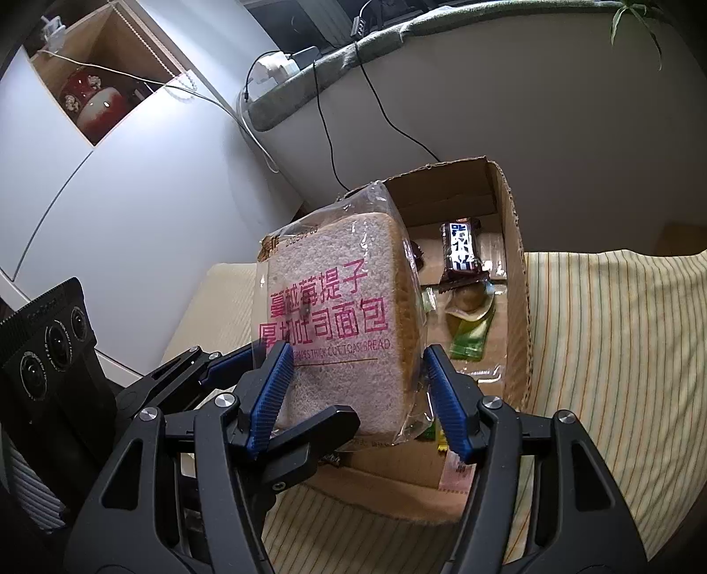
Where along the depth axis is the surface at (189, 107), counting from the camera?
a: 81 centimeters
b: 26 centimeters
c: 46 centimeters
d: 14 centimeters
c
is the surface at (500, 272) further away than 29 centimeters from cam
a: No
b: Yes
a
Can you tell me which is farther away, the surface at (518, 286) or the surface at (280, 77)?
a: the surface at (280, 77)
b: the surface at (518, 286)
a
Out of the surface at (405, 164) and the surface at (426, 353), which one is the farther away?
a: the surface at (405, 164)
b: the surface at (426, 353)
a
